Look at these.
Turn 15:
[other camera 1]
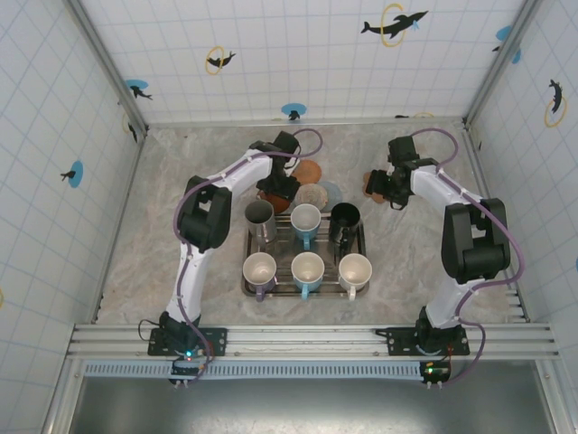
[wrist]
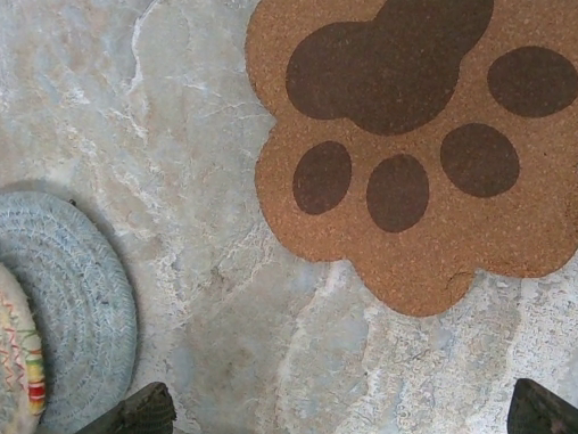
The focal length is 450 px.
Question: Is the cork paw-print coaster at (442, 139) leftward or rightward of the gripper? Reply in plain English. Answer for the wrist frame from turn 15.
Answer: Should be right.

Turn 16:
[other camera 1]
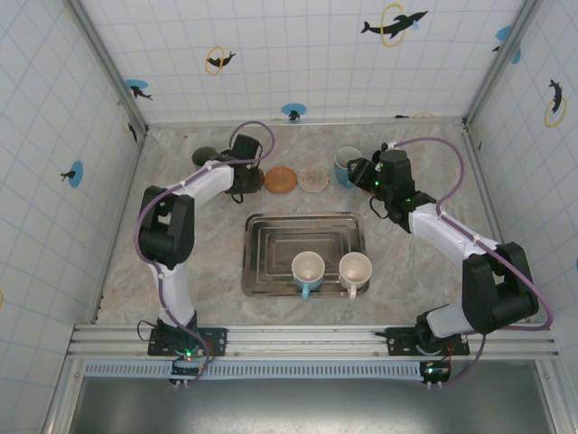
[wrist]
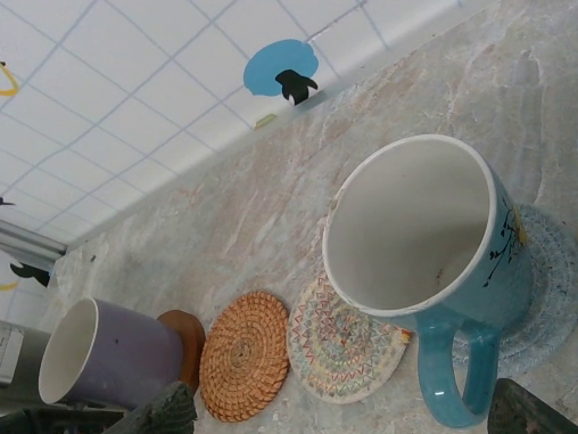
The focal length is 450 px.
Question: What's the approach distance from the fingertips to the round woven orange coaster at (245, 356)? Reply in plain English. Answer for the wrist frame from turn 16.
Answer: Approx. 0.217 m.

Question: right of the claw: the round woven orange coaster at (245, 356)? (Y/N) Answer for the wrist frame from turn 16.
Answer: N.

